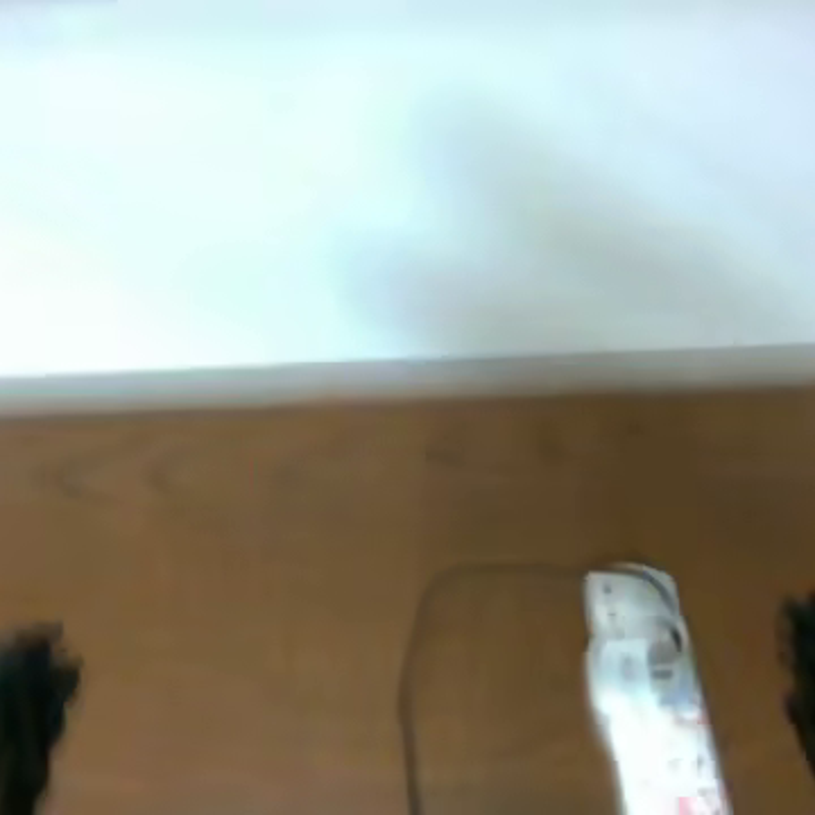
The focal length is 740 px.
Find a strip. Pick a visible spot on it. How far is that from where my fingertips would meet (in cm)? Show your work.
Where the fingertips would meet: pixel (399, 673), depth ≈ 9.5 cm
Strip: pixel (646, 678), depth ≈ 48.3 cm
Ahead = object depth - fingertip depth = 48.3 - 9.5 = 38.8 cm
Right of the fingertips ≈ 16.2 cm
Down from the fingertips ≈ 14.6 cm
Straight-line distance = √(ahead² + right² + down²) = √(38.8² + 16.2² + 14.6²) = 44.5 cm
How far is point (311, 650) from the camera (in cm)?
55.7
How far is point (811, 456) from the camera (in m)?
0.629
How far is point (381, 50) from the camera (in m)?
0.420
